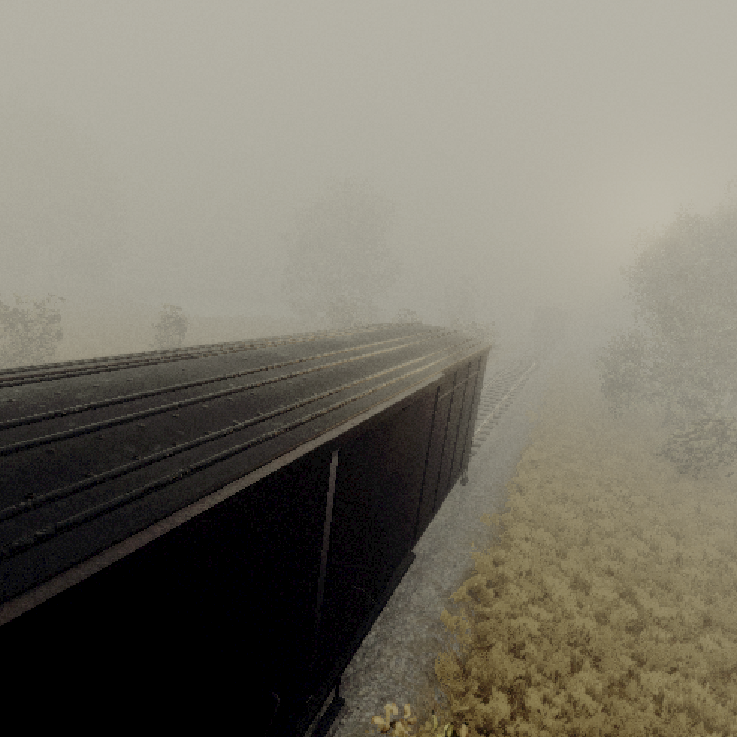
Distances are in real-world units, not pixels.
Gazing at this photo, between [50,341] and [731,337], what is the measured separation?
3279 centimetres

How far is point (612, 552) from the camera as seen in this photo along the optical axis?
12881 mm

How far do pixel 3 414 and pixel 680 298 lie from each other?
27127 millimetres

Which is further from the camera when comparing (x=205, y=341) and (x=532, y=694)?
(x=205, y=341)

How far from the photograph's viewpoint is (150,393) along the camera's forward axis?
166 inches

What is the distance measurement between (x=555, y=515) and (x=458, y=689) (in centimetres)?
807

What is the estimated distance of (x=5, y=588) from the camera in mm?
2062

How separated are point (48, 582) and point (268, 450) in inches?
71.7

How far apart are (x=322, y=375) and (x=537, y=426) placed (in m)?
19.4

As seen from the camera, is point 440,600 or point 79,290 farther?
point 79,290

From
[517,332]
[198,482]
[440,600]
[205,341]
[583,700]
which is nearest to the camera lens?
[198,482]

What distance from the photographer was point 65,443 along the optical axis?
10.5 ft

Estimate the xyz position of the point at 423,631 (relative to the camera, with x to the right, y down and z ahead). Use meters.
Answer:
(1.07, 5.04, 8.71)

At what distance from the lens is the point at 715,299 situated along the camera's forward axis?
23.2m

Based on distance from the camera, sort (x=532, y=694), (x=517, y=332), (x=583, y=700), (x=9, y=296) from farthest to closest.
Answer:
1. (x=517, y=332)
2. (x=9, y=296)
3. (x=583, y=700)
4. (x=532, y=694)

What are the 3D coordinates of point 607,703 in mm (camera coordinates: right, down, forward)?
(4248, 5940, 7749)

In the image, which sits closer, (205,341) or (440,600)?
(440,600)

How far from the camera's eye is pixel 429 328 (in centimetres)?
1293

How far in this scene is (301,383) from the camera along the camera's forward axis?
18.3ft

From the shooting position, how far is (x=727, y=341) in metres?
24.4
